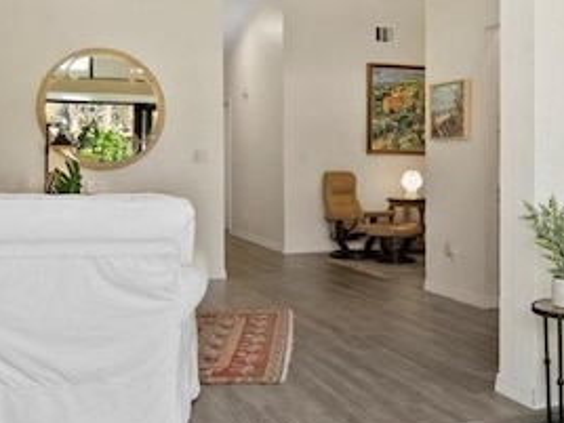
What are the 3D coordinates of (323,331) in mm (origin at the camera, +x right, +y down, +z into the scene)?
(282, 792, 5169)

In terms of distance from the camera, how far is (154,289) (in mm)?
3017

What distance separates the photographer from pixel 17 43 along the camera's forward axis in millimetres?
6689

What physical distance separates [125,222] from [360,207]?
6634 mm

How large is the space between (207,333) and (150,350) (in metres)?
2.13

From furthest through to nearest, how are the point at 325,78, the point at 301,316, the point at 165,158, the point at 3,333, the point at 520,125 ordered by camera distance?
the point at 325,78 > the point at 165,158 > the point at 301,316 > the point at 520,125 > the point at 3,333

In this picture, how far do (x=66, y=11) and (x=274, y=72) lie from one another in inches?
131

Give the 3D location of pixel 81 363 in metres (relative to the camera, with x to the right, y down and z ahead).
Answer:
(-0.75, 0.57, 3.02)

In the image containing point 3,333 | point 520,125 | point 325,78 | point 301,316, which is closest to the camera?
point 3,333

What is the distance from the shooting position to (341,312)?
5779mm

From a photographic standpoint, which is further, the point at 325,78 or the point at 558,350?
the point at 325,78

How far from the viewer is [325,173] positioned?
30.8 feet

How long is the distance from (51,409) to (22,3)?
15.1ft

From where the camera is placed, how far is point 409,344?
476cm

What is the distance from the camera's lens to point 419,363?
4318mm

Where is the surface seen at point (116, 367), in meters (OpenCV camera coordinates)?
(-0.62, 0.59, 3.04)

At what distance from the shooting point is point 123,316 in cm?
302

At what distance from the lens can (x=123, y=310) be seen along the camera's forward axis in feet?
9.89

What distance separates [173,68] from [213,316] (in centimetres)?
260

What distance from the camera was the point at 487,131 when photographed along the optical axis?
5.82 meters

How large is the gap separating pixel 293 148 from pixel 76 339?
21.4 ft

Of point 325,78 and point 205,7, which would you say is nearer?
point 205,7

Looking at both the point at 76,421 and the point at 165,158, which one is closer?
the point at 76,421
